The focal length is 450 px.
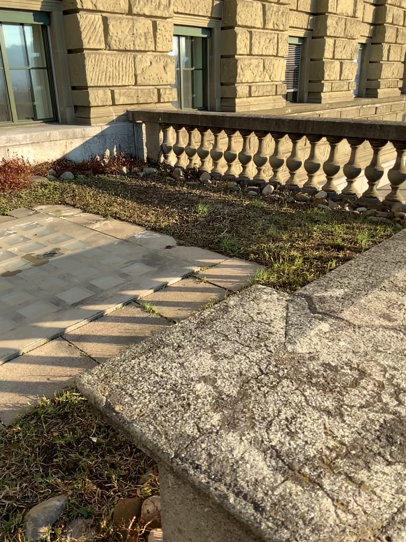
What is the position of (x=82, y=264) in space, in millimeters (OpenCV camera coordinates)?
(-825, -3, 3088)

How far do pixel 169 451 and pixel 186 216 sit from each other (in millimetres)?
3487

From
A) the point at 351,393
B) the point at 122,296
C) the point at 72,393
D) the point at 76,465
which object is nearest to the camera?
the point at 351,393

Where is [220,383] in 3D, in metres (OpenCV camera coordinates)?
(0.03, 0.19, 0.71)

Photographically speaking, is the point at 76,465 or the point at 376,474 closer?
the point at 376,474

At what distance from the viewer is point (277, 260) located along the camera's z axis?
3117mm

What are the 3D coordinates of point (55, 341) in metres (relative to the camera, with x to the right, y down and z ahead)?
(-0.75, 0.39, 2.29)

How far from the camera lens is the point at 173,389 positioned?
0.71 m

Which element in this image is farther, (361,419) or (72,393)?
(72,393)

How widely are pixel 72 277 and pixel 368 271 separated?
220 cm

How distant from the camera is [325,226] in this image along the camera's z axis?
3.63 metres

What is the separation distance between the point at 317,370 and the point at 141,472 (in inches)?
41.1

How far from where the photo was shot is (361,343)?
0.82m

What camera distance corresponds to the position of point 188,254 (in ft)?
10.7

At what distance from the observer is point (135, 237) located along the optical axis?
3590 millimetres

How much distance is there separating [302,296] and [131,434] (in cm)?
51

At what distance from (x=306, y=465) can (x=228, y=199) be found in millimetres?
4013

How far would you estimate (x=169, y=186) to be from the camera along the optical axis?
16.3ft

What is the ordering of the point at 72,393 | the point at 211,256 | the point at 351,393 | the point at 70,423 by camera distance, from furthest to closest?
the point at 211,256 > the point at 72,393 > the point at 70,423 > the point at 351,393

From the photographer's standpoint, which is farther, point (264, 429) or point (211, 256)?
point (211, 256)

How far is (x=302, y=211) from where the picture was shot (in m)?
4.05

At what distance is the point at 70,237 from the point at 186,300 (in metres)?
1.49

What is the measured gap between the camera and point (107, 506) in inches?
57.0
